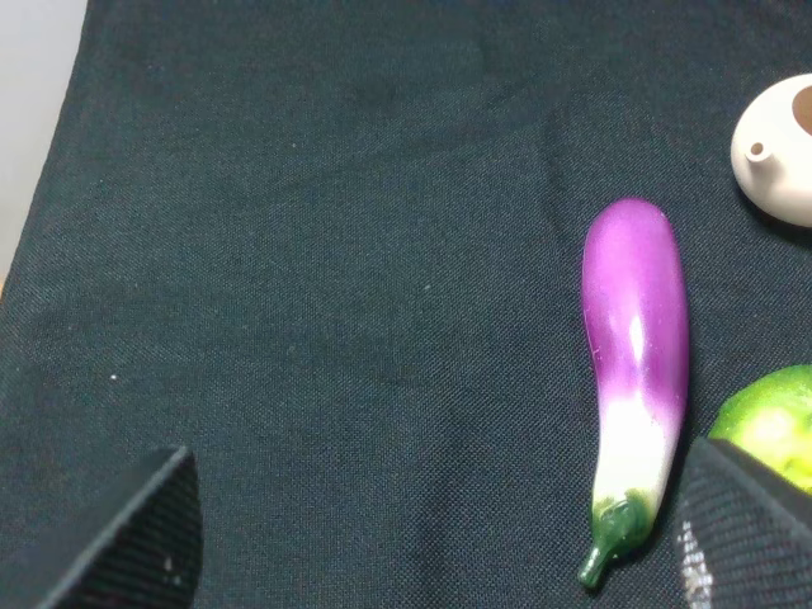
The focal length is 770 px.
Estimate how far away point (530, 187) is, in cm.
45.6
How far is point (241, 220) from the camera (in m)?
0.449
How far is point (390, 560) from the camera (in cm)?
34.6
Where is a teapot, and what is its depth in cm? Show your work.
Location: (779, 152)
Edge pixels: (771, 86), (771, 215)
Apparent size = 215 - 86 = 129 px
Physical size ≈ 7.0 cm
Distance from the camera = focal length × physical size / apparent size = 770 × 7.0 / 129 = 41.8 cm
